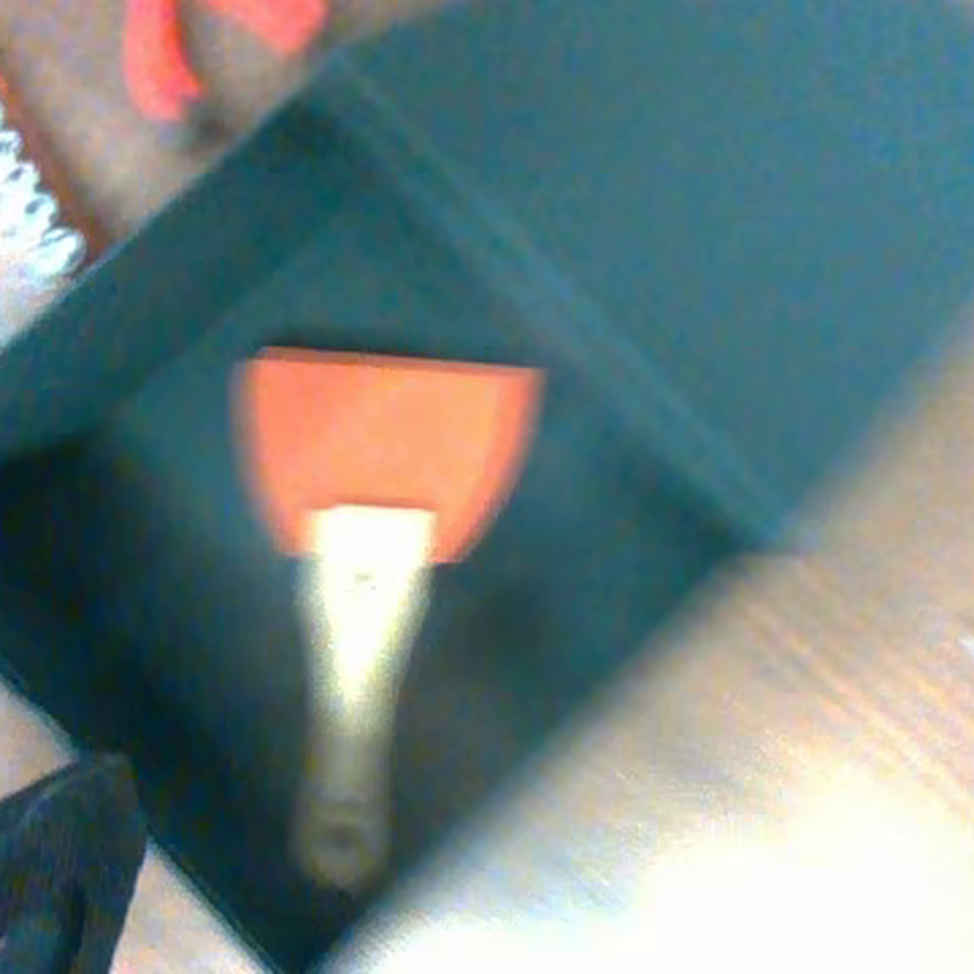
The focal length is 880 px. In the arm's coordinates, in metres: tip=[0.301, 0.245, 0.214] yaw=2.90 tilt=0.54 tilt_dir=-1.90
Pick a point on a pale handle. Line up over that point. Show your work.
Pale handle: at (363, 585)
Going straight down, the gripper lands at: (533, 650)
Error right in the picture ≈ -0.059 m
Error up in the picture ≈ 0.023 m
Picture right, in the arm's axes = (cos(yaw), sin(yaw)) = (cos(2.90), sin(2.90)) = (-0.971, 0.239)
Picture up, in the arm's axes = (-sin(yaw), cos(yaw)) = (-0.239, -0.971)
Move = error right * picture right + error up * picture up = -0.059 * (-0.971, 0.239) + 0.023 * (-0.239, -0.971) = (0.052, -0.036) m
Target = tip + move = (0.301, 0.245) + (0.052, -0.036) = (0.353, 0.209) m
Length of the move = sqrt(0.052^2 + (-0.036)^2) = 0.063 m
Lined up before the move (within 0.02 m)? 0.063 >= 0.02, so no
